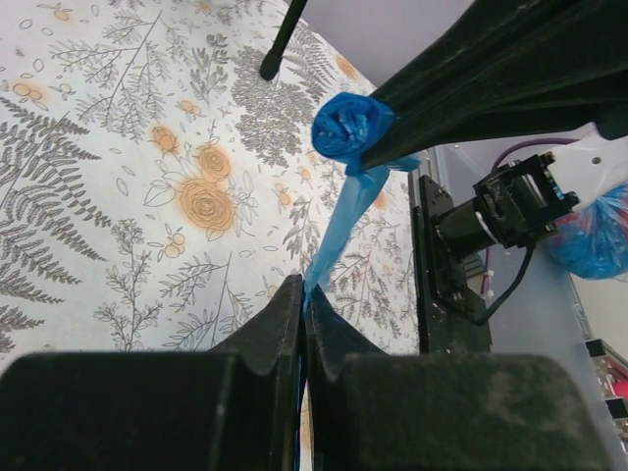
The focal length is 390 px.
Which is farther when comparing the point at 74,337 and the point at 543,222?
the point at 543,222

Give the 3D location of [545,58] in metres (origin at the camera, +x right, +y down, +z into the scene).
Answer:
(0.053, -0.040, 0.085)

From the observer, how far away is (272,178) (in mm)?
331

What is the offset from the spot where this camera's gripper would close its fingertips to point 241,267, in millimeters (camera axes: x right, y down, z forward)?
(-43, 2, 118)

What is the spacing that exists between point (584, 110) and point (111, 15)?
319 mm

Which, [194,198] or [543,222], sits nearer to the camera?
[194,198]

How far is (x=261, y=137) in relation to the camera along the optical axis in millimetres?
346

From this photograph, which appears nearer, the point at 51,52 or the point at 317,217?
the point at 51,52

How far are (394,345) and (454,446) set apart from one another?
0.329 meters

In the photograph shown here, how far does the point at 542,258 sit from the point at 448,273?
17.38 inches

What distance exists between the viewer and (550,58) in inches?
3.32

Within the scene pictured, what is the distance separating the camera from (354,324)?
0.318m

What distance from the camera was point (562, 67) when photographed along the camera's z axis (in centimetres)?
8.4

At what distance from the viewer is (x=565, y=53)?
0.083 metres

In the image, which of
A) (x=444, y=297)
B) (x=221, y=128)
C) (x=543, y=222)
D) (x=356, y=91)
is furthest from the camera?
(x=356, y=91)

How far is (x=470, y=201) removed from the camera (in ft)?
1.493

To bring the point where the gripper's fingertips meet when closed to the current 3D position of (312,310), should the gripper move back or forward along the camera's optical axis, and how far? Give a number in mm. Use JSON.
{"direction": "back", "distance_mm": 44}

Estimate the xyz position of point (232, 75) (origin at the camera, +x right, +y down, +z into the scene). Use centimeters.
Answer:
(-6.9, -15.3, 35.7)

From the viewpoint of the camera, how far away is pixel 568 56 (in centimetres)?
8.2

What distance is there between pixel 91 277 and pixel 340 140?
0.162 meters

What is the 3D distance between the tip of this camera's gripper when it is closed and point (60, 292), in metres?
0.126

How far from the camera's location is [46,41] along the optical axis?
9.59 inches

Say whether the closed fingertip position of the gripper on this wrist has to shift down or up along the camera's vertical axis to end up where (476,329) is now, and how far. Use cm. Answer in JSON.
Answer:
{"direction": "down", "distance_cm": 8.9}

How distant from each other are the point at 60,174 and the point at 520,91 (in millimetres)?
225

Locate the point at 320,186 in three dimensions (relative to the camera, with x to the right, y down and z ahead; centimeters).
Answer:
(1.4, -5.0, 37.2)

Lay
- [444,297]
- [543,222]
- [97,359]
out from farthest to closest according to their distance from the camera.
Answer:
[444,297] > [543,222] > [97,359]

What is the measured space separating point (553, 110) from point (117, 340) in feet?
0.699
